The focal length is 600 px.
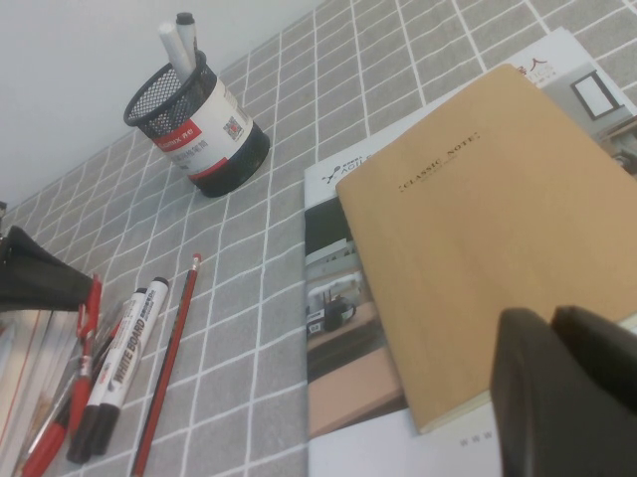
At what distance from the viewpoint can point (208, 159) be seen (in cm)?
51.7

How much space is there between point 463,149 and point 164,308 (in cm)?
26.4

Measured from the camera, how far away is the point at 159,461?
14.64 inches

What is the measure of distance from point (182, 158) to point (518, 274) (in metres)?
0.327

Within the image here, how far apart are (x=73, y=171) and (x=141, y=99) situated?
1.163 feet

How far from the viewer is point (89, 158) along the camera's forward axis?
84.0 centimetres

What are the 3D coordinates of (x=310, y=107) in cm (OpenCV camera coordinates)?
(0.0, -12.9, 56.4)

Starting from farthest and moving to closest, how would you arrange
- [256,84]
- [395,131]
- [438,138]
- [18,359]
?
[256,84] → [18,359] → [395,131] → [438,138]

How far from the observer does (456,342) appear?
27.9cm

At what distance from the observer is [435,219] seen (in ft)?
1.109

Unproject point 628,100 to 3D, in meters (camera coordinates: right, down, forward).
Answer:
(0.172, -0.079, 0.329)

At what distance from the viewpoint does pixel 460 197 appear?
0.336m

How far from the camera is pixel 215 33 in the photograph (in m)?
0.725

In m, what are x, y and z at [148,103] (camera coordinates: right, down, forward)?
(-0.144, -0.127, 0.539)

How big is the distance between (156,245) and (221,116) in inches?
5.54

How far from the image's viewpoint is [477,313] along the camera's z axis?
0.923ft

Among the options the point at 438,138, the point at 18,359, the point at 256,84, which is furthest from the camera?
the point at 256,84

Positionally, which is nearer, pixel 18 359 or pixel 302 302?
pixel 302 302

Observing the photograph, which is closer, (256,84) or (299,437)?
(299,437)

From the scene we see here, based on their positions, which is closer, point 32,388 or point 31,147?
point 32,388

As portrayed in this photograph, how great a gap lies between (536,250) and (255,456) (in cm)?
18.3

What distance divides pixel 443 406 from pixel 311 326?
114mm

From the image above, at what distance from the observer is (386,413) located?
289 mm
